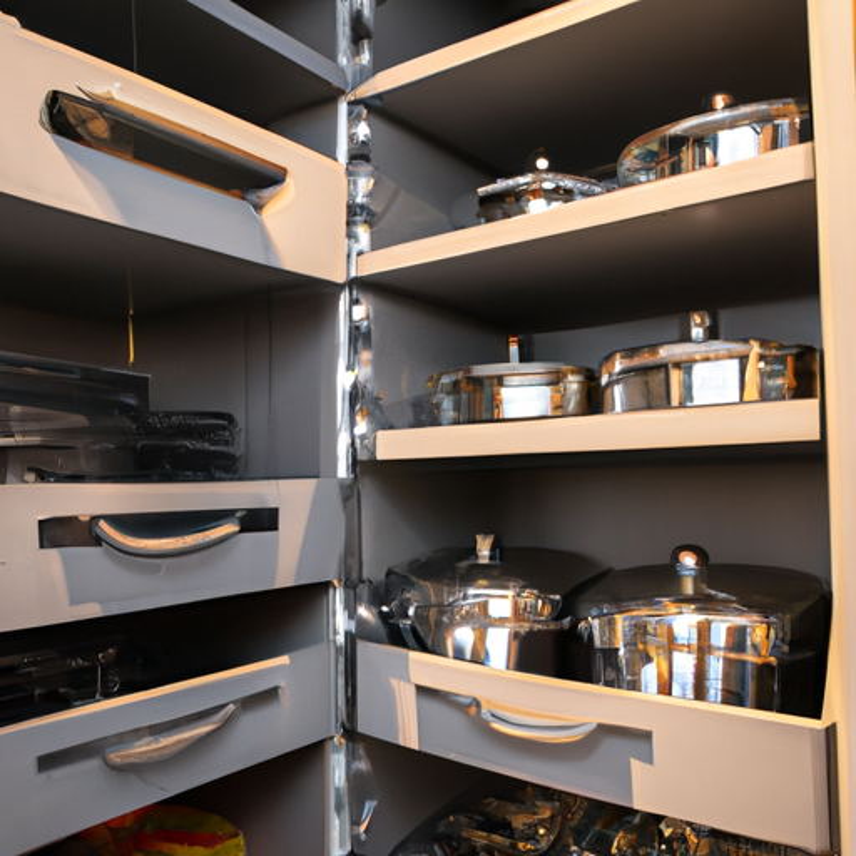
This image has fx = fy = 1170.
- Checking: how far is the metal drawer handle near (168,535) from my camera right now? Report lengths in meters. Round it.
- 1.19 m
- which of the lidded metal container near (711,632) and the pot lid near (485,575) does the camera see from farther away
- the pot lid
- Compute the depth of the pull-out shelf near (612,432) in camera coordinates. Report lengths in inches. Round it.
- 47 in
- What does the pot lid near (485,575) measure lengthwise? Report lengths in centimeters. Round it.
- 25 cm
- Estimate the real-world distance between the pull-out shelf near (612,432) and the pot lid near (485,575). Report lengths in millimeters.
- 251 mm
